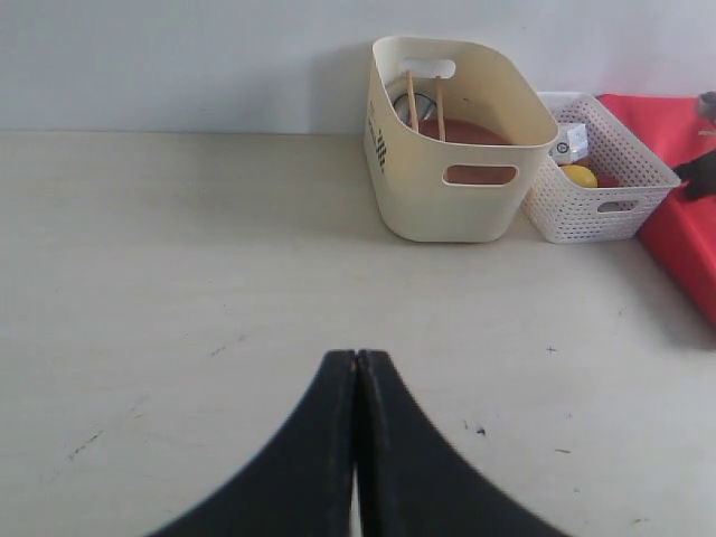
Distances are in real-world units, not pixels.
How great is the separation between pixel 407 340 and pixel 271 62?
0.390m

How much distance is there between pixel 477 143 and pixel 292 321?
0.309 metres

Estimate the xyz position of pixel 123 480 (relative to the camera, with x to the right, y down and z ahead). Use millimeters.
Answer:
(-168, 172, 404)

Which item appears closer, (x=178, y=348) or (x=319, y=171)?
(x=178, y=348)

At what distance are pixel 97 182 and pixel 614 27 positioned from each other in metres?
0.686

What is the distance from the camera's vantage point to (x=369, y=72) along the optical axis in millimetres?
668

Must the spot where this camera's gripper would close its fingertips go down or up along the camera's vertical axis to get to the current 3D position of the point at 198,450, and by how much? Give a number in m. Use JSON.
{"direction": "down", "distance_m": 0.127}

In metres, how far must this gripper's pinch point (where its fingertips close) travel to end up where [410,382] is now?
0.387

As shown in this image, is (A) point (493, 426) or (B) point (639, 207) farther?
(B) point (639, 207)

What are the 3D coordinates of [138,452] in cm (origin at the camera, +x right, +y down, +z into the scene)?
(-16.4, 15.8, 41.9)

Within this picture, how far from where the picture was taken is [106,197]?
622 mm

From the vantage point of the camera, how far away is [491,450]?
0.455m

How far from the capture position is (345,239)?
61.9cm

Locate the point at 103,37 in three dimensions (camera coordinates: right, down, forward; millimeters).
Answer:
(-287, -235, 634)

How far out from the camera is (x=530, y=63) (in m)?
0.759

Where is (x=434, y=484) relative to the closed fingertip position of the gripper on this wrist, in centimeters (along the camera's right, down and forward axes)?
(0.8, -0.2, -5.0)

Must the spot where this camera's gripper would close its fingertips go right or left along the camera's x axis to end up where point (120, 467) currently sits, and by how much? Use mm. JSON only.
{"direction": "left", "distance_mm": 175}

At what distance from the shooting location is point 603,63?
30.70 inches

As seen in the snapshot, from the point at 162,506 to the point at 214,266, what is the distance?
23.6 centimetres

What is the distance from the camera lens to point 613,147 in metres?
0.717

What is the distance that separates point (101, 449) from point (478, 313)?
357mm

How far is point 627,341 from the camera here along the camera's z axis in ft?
1.832

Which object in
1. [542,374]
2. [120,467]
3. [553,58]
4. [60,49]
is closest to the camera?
[120,467]

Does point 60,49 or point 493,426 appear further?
point 60,49

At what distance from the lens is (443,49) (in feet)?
2.343

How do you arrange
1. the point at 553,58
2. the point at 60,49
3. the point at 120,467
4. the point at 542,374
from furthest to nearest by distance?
the point at 553,58 > the point at 60,49 > the point at 542,374 > the point at 120,467

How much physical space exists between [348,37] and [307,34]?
0.170ft
